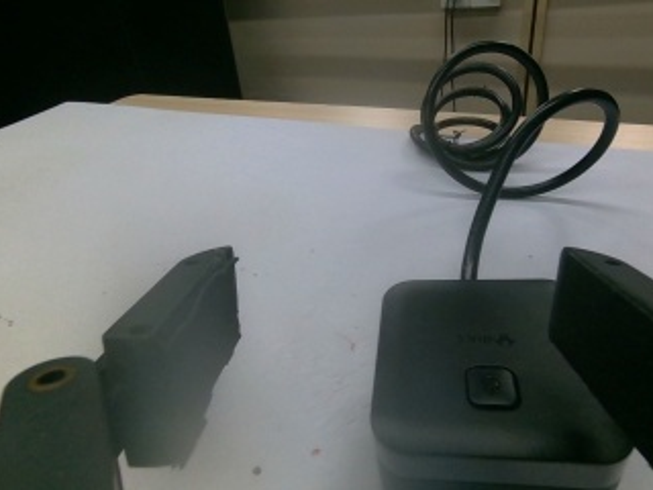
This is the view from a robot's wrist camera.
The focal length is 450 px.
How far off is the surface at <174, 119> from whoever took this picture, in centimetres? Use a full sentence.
The surface at <174, 119> appears at a camera distance of 49.9 centimetres.
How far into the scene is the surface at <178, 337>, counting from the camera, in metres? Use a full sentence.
The estimated depth of the surface at <178, 337> from the camera is 0.077 metres.
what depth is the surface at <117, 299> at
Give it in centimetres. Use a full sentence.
The z-distance from the camera to the surface at <117, 299> is 25.5 centimetres.
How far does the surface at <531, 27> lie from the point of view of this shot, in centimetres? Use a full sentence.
The distance from the camera to the surface at <531, 27> is 120.5 centimetres.
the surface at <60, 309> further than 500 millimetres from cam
no
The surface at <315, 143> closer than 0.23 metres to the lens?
no
